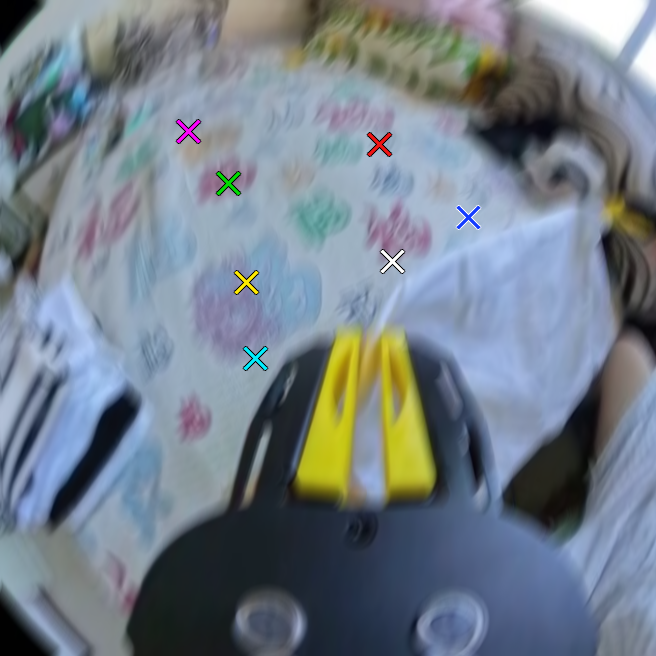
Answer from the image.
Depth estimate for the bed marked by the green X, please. 411 millimeters
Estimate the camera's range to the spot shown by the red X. 453 millimeters
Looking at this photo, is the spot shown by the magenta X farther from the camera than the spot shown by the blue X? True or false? true
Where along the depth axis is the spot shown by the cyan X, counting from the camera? 308 millimeters
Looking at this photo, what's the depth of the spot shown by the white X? 353 millimeters
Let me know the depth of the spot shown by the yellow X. 341 millimeters
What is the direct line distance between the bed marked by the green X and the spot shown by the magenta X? 301 millimeters
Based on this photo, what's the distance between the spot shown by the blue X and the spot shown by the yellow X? 393 millimeters
